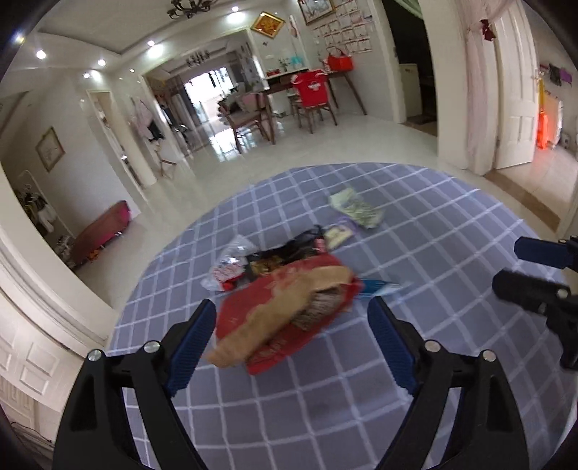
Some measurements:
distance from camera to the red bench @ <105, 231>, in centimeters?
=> ~228.4 cm
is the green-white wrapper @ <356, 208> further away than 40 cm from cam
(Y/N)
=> N
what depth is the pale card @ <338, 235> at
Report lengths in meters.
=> ~0.237 m
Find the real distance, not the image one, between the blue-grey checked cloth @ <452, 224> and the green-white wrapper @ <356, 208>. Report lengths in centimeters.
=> ~11.8 cm
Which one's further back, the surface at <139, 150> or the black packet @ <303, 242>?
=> The surface at <139, 150>
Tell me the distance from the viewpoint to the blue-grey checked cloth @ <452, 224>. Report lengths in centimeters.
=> ~19.6 cm
